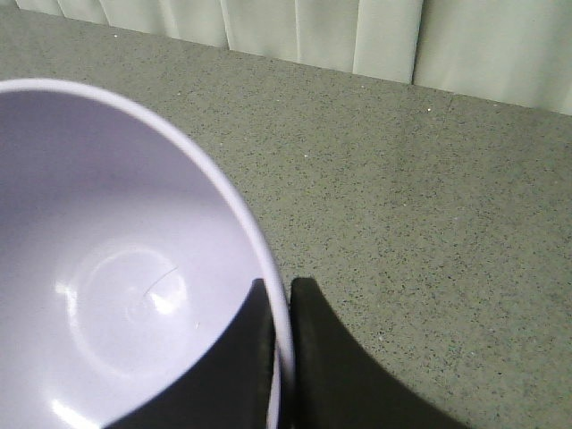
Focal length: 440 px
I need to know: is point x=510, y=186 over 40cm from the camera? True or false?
True.
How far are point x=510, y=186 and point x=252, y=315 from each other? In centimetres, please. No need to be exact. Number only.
52
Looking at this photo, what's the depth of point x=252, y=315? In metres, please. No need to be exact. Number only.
0.09
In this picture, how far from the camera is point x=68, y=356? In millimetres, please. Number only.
158
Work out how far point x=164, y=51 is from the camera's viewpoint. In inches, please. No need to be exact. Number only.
31
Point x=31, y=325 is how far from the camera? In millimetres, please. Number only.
157
